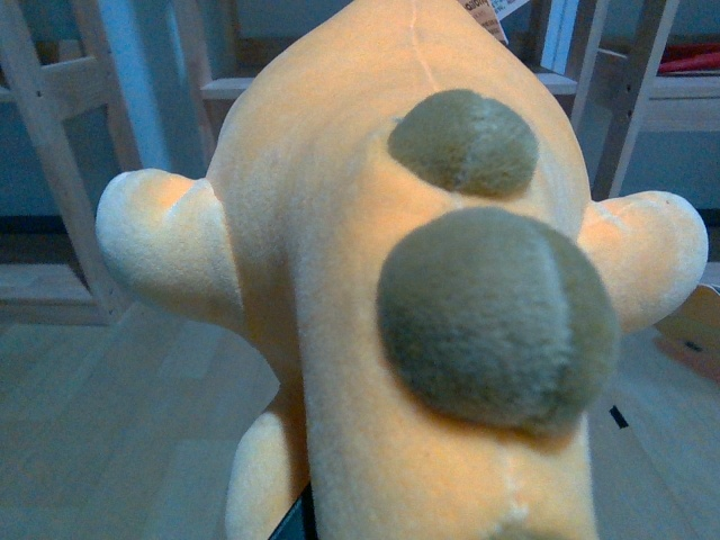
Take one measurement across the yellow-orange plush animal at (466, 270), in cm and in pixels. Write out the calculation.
Real span ≈ 16.1 cm
Edges: (113, 270), (701, 270)
Span in pixels = 701 - 113 = 588 px
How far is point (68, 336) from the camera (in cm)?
95.1
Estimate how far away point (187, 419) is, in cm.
75.9
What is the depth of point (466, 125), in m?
0.056
